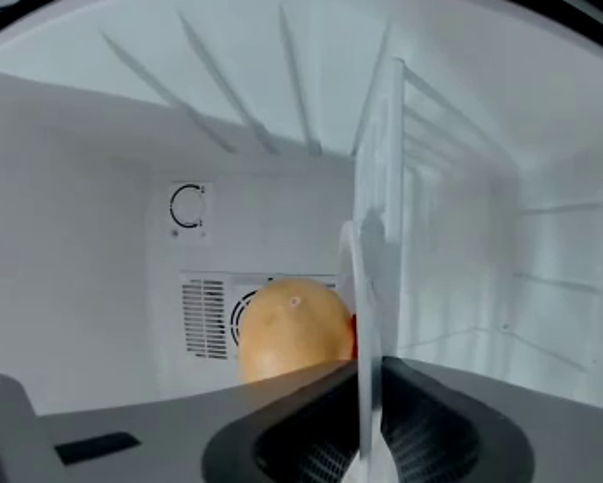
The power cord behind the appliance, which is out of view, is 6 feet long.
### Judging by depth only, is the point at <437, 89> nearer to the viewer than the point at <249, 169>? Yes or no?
Yes.

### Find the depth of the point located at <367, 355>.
97 mm.

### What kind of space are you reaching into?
It is a white, box-like compartment that looks like the inside of a fridge or freezer.

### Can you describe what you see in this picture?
My gripper is reaching into a white compartment with ridged walls, where a rounded orange object sits near the back and a thin white item stands upright in the middle.

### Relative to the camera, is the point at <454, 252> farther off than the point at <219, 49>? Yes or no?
Yes.

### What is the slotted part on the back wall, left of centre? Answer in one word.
Vent

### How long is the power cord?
6 feet long

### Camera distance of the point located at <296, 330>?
115 mm.

